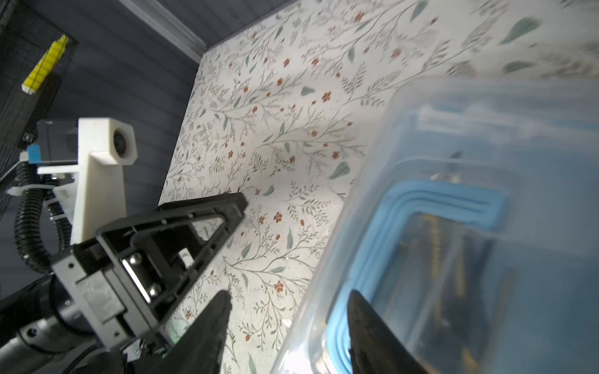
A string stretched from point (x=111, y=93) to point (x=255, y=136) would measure 448mm.
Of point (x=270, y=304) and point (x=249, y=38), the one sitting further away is point (x=249, y=38).
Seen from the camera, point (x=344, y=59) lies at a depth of 340mm.
